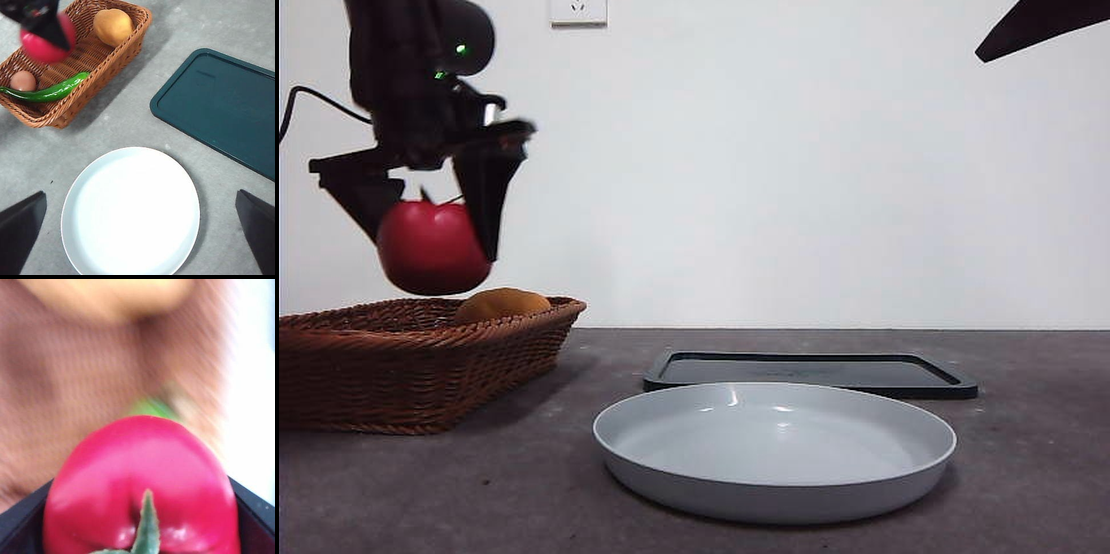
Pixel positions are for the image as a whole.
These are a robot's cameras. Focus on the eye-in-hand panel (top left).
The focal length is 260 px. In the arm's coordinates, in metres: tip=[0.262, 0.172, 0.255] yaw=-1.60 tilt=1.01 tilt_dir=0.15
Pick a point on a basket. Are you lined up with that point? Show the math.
Basket: at (108, 57)
Going straight down, the gripper lands at: (190, 270)
Gap right in the image ~ -0.095 m
Gap up in the image ~ 0.305 m
Image right, in the arm's axes = (cos(yaw), sin(yaw)) = (cos(-1.60), sin(-1.60)) = (-0.029, -1.000)
Image up, in the arm's axes = (-sin(yaw), cos(yaw)) = (1.000, -0.029)
Move = gap right * image right + gap up * image up = -0.095 * (-0.029, -1.000) + 0.305 * (1.000, -0.029) = (0.308, 0.086) m
Target = tip + move = (0.262, 0.172) + (0.308, 0.086) = (0.570, 0.258) m
Distance to move = sqrt(0.308**2 + 0.086**2) = 0.320 m
Lined up (within 0.02 m)? 0.320 >= 0.02, so no
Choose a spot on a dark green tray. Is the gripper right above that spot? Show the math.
Dark green tray: at (239, 114)
Going straight down, the gripper lands at: (190, 270)
Gap right in the image ~ 0.096 m
Gap up in the image ~ 0.205 m
Image right, in the arm's axes = (cos(yaw), sin(yaw)) = (cos(-1.60), sin(-1.60)) = (-0.029, -1.000)
Image up, in the arm's axes = (-sin(yaw), cos(yaw)) = (1.000, -0.029)
Move = gap right * image right + gap up * image up = 0.096 * (-0.029, -1.000) + 0.205 * (1.000, -0.029) = (0.202, -0.102) m
Target = tip + move = (0.262, 0.172) + (0.202, -0.102) = (0.464, 0.070) m
Distance to move = sqrt(0.202**2 + (-0.102)**2) = 0.226 m
Lined up (within 0.02 m)? 0.226 >= 0.02, so no
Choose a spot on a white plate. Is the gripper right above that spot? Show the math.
White plate: at (131, 213)
Going straight down, the gripper lands at: (190, 270)
Gap right in the image ~ -0.070 m
Gap up in the image ~ 0.069 m
Image right, in the arm's axes = (cos(yaw), sin(yaw)) = (cos(-1.60), sin(-1.60)) = (-0.029, -1.000)
Image up, in the arm's axes = (-sin(yaw), cos(yaw)) = (1.000, -0.029)
Move = gap right * image right + gap up * image up = -0.070 * (-0.029, -1.000) + 0.069 * (1.000, -0.029) = (0.071, 0.068) m
Target = tip + move = (0.262, 0.172) + (0.071, 0.068) = (0.333, 0.240) m
Distance to move = sqrt(0.071**2 + 0.068**2) = 0.098 m
Lined up (within 0.02 m)? 0.098 >= 0.02, so no
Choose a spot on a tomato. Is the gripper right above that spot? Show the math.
Tomato: at (45, 43)
Going straight down, the gripper lands at: (190, 270)
Gap right in the image ~ -0.168 m
Gap up in the image ~ 0.283 m
Image right, in the arm's axes = (cos(yaw), sin(yaw)) = (cos(-1.60), sin(-1.60)) = (-0.029, -1.000)
Image up, in the arm's axes = (-sin(yaw), cos(yaw)) = (1.000, -0.029)
Move = gap right * image right + gap up * image up = -0.168 * (-0.029, -1.000) + 0.283 * (1.000, -0.029) = (0.288, 0.160) m
Target = tip + move = (0.262, 0.172) + (0.288, 0.160) = (0.550, 0.332) m
Distance to move = sqrt(0.288**2 + 0.160**2) = 0.329 m
Lined up (within 0.02 m)? 0.329 >= 0.02, so no
